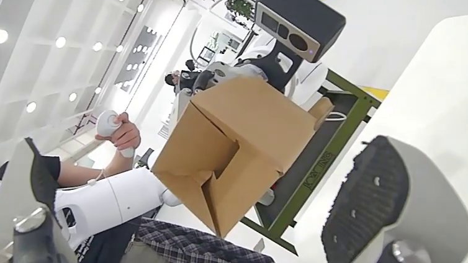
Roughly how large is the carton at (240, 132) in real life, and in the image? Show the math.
True size ~ 12.5 cm
Edges: (180, 199), (278, 92)
Size in the image = sqrt((278 - 180)**2 + (199 - 92)**2) = 145 px
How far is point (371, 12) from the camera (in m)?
2.39
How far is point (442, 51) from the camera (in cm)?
54.9
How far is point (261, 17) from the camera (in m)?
0.25
